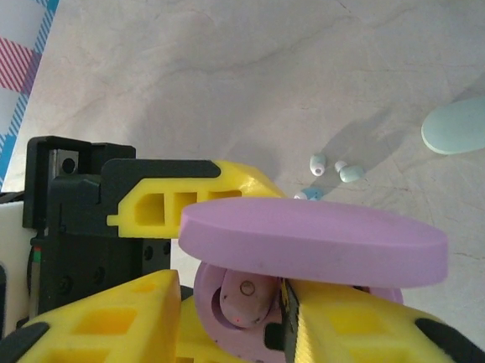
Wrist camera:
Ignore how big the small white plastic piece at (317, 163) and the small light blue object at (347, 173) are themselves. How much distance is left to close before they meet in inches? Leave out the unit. 0.4
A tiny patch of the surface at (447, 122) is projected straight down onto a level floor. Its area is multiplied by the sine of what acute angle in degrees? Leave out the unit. 87
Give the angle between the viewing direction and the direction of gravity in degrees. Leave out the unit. 26
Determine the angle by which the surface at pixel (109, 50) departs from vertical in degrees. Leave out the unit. 90
